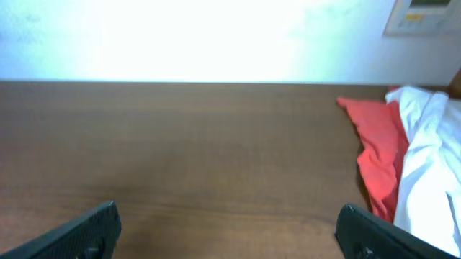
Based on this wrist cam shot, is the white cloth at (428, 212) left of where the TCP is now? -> no
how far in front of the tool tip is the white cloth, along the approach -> 173 millimeters
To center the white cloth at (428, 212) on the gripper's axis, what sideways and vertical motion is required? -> right: 275 millimeters; down: 167 millimeters
